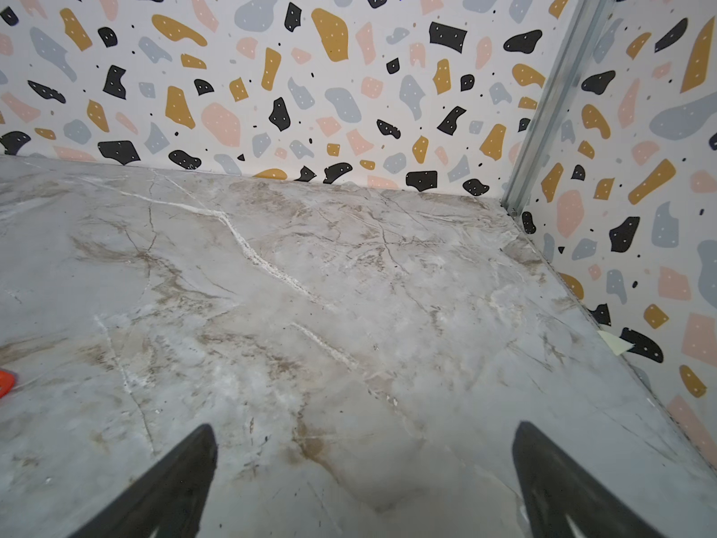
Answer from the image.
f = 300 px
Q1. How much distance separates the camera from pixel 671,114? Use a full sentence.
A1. The depth of pixel 671,114 is 11.8 in.

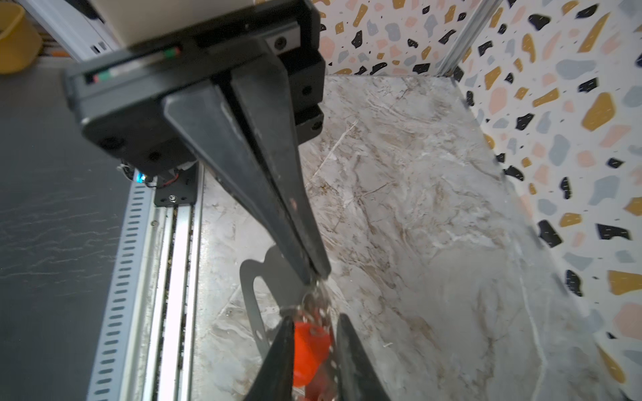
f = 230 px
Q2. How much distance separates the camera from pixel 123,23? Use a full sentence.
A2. The depth of pixel 123,23 is 2.9 in.

